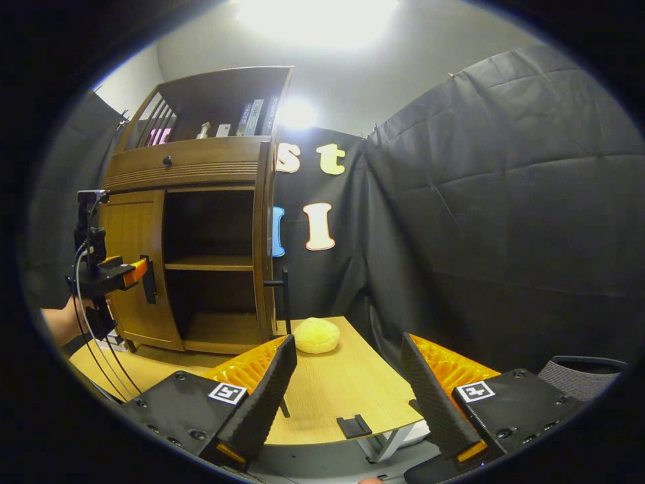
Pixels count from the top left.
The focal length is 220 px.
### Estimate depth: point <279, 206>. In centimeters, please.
roughly 128.8 centimeters

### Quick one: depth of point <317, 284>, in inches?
roughly 53.9 inches

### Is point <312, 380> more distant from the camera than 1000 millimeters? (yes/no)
no

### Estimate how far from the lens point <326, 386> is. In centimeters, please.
roughly 49.1 centimeters

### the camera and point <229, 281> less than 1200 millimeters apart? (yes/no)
yes

